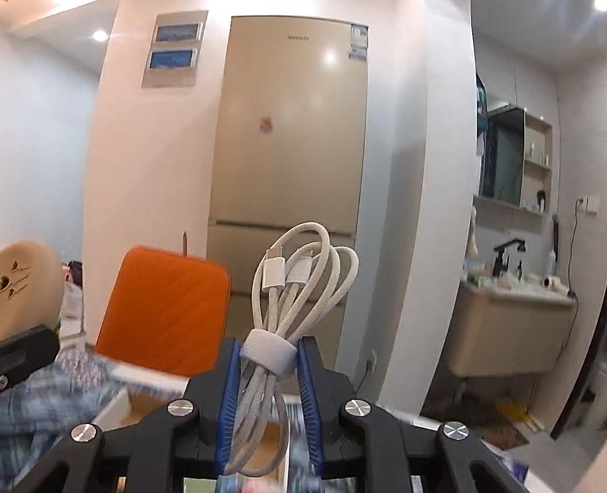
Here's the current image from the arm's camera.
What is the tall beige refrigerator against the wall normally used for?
It is used to keep food and drinks cold and fresh.
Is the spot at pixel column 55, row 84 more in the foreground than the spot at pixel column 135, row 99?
no
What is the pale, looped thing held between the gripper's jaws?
A bundled white cable.
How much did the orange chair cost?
Can't tell from the photo.
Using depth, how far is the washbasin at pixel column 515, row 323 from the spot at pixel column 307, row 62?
Straight line: 1.396m.
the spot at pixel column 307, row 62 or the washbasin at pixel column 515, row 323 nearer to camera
The spot at pixel column 307, row 62, it seems.
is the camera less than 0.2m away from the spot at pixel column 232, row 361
yes
